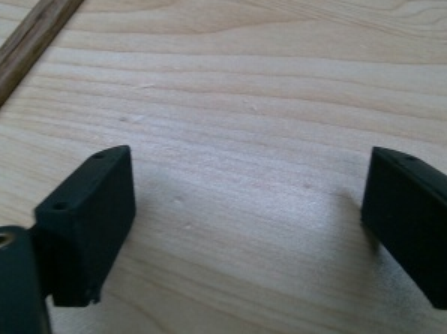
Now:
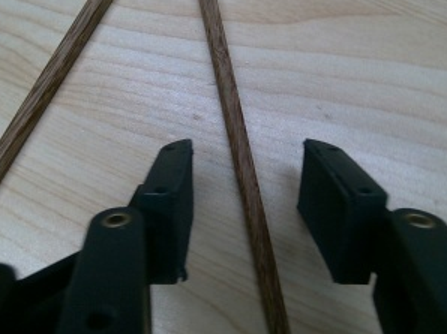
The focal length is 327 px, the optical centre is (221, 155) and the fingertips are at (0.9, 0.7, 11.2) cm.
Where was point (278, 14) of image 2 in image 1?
[203, 25]
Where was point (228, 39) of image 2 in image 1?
[157, 49]
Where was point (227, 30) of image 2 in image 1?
[155, 41]
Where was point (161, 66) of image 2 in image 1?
[90, 76]
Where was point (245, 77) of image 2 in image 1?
[172, 80]
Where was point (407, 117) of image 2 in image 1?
[331, 104]
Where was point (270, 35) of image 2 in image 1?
[196, 42]
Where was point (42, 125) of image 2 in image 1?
out of view
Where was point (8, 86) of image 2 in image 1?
out of view
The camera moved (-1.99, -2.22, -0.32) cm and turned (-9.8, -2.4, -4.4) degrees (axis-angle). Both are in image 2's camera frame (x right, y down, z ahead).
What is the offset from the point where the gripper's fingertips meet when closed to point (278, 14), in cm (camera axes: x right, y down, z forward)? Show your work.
Match in image 1: (203, 25)
Lens distortion: small
Corrected for the turn = (203, 25) rotated by (9.8, 2.4, 4.4) degrees = (229, -46)
Disparity in y = -46 - 14 = -60 px
Pixels from centre = -46 - 155 = -201 px
Depth = (focal length * move down - pixels from centre * move ahead) / disparity = (327 * (-2.22) - (-201) * (-0.32)) / (-60) = (-725.94 - 64.32) / (-60) = -790.26 / (-60) = 13.2 cm
Right of the camera = (x - centre x) * depth / focal length = (278 - 221) * 13.2 / 327 = 2.3 cm
Down from the camera = (y - centre y) * depth / focal length = (14 - 155) * 13.2 / 327 = -5.7 cm
Offset = (right, down, depth) - fingertips = (2.3, -5.7, 13.2) - (0.9, 0.7, 11.2) = (1.4, -6.4, 2.0) cm
Between the fingers? no
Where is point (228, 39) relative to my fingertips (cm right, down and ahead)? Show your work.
Match in image 1: (157, 49)
Lens distortion: small
Corrected for the turn = (157, 49) rotated by (9.8, 2.4, 4.4) degrees = (178, -21)
Disparity in y = -21 - 39 = -60 px
Pixels from centre = -21 - 155 = -176 px
Depth = (focal length * move down - pixels from centre * move ahead) / disparity = (327 * (-2.22) - (-176) * (-0.32)) / (-60) = (-725.94 - 56.32) / (-60) = -782.26 / (-60) = 13.0 cm
Right of the camera = (x - centre x) * depth / focal length = (228 - 221) * 13.0 / 327 = 0.3 cm
Down from the camera = (y - centre y) * depth / focal length = (39 - 155) * 13.0 / 327 = -4.6 cm
Offset = (right, down, depth) - fingertips = (0.3, -4.6, 13.0) - (0.9, 0.7, 11.2) = (-0.6, -5.3, 1.8) cm
Between the fingers? no
